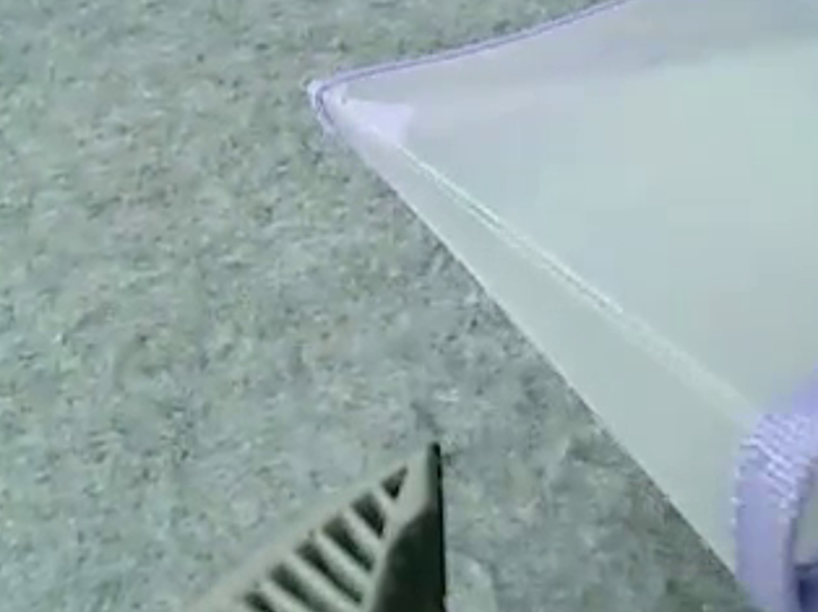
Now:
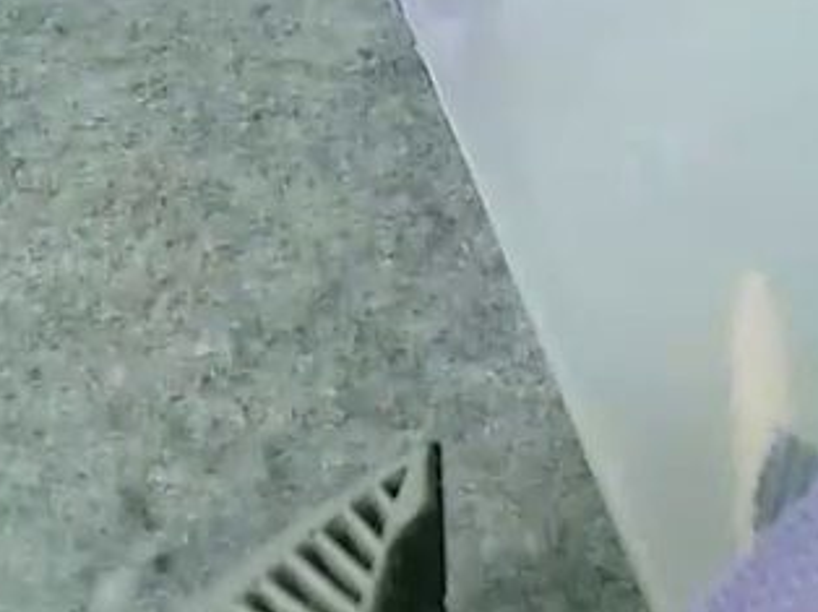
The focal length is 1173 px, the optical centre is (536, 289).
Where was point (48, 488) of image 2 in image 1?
[359, 403]
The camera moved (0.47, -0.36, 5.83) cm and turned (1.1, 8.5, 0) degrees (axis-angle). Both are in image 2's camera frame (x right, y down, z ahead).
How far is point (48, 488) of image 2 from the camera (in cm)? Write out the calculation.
In image 1: (359, 403)
Lens distortion: small
With the camera's turn undone = (359, 403) rotated by (-1.1, -8.5, 0) degrees = (175, 430)
Parallax in x = 175 − 48 = 127 px
Pixels from centre = 175 − 536 = -361 px
Depth = (focal length × move right − pixels from centre × move ahead) ÷ parallax = (1173 × 0.47 − (-361) × 5.83) ÷ 127 = (551.31 − (-2104.63)) ÷ 127 = 2655.94 ÷ 127 = 20.9 cm
